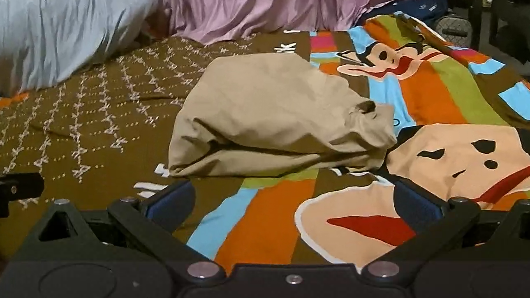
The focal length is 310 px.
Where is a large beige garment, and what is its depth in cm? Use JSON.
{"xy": [260, 114], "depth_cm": 35.0}
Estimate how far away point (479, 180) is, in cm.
23.5
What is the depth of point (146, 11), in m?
1.10
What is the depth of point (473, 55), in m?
0.64
